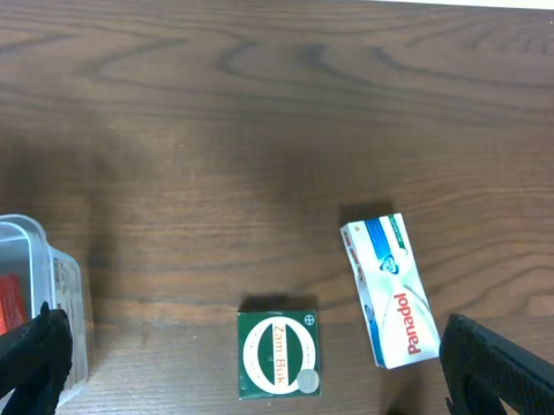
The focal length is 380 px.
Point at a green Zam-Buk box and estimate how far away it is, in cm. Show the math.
Location: (277, 333)
Edges: (239, 356), (318, 353)
Apparent size = sqrt((318 - 239)^2 + (356 - 353)^2) = 79 px
Physical size ≈ 6.2 cm
Distance from the camera = focal length * physical size / apparent size = 380 * 6.2 / 79 = 29.8 cm
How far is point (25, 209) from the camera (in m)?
0.324
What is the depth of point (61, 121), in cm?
34.9
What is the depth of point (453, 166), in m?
0.375
